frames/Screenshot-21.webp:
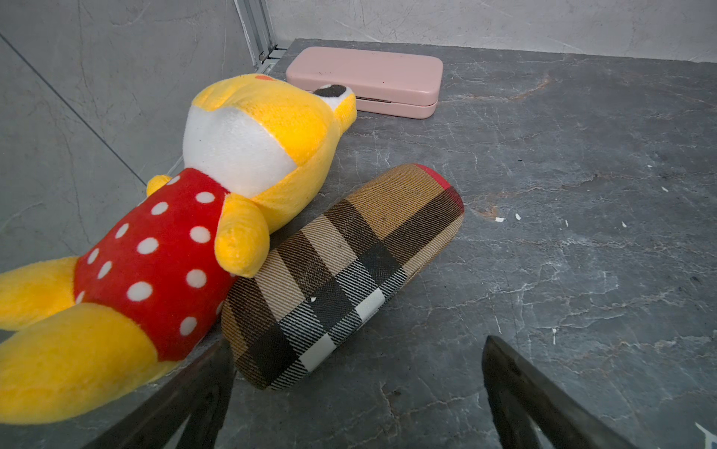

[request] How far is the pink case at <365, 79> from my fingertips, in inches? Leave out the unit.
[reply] 9.0
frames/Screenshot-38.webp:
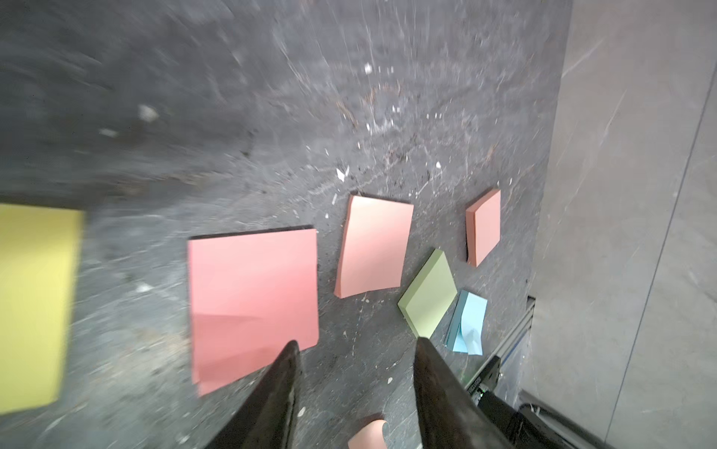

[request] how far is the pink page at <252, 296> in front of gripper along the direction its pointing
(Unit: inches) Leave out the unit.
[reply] 2.1
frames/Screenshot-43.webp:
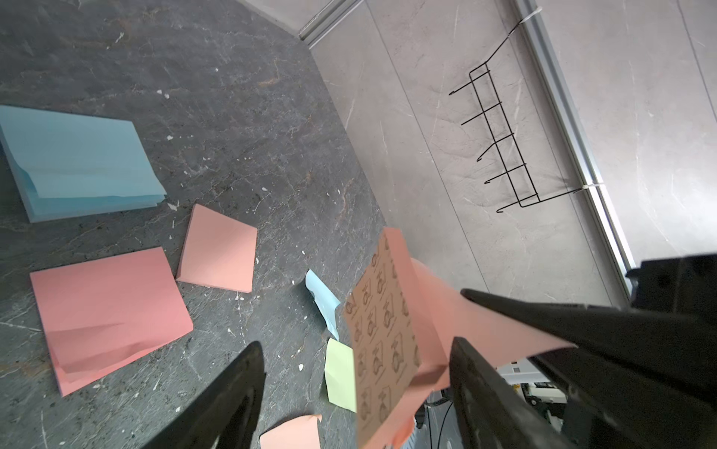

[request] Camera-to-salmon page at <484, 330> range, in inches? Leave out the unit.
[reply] 4.1
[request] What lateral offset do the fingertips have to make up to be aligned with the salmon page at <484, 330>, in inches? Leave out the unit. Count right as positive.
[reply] 2.1
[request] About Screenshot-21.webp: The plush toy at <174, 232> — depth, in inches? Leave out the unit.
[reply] 4.5
